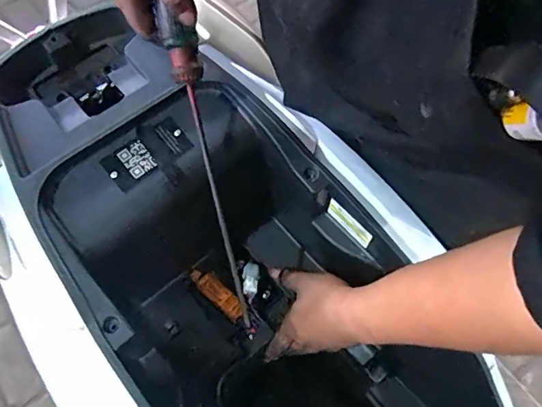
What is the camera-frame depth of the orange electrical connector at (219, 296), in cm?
58.5
